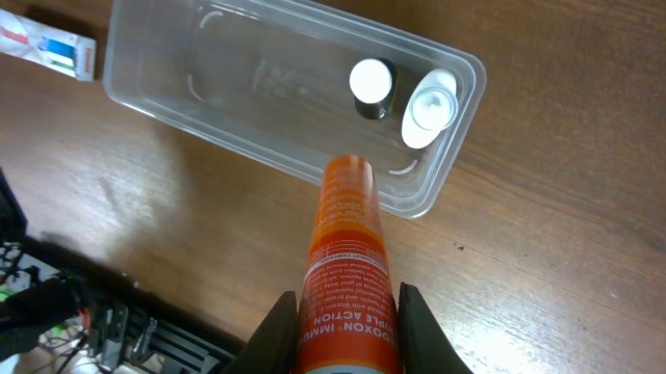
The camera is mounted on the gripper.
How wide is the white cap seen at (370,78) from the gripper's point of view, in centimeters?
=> 3.0 centimetres
